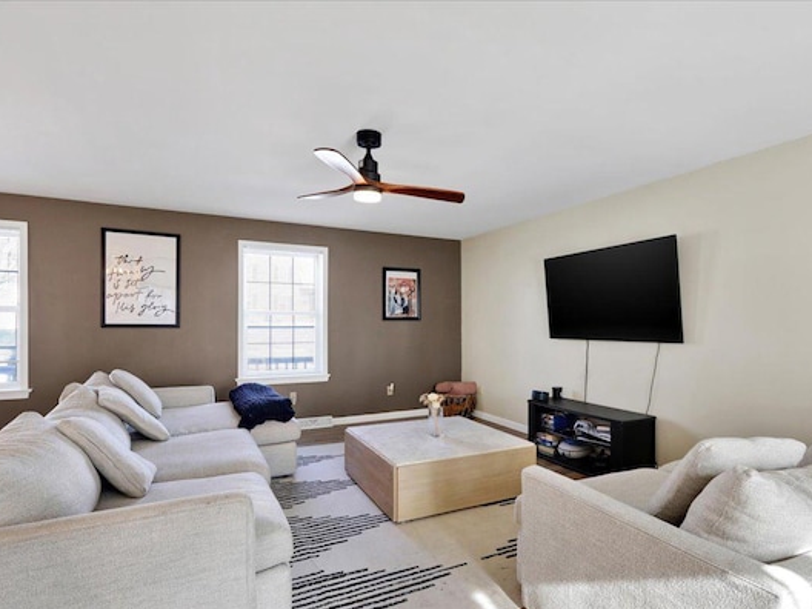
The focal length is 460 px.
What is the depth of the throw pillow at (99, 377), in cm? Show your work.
Opposite edges: (83, 383), (111, 382)
Actual span ≈ 21.2 cm
Span in the image = √((111 − 83)² + (383 − 382)²) = 28 px
Depth = focal length × actual span ÷ span in the image = 460 × 21.2 ÷ 28 = 348.3 cm
